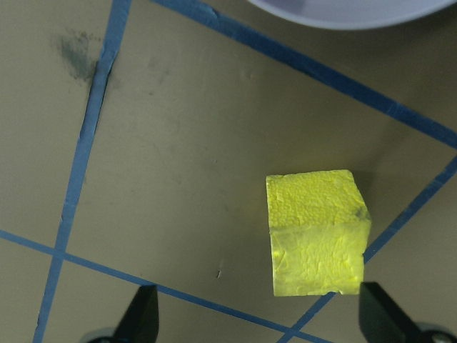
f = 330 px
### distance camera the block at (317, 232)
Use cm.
I'd say 18.1 centimeters.

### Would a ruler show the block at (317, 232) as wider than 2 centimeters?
yes

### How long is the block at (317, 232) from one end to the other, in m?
It's about 0.077 meters long.

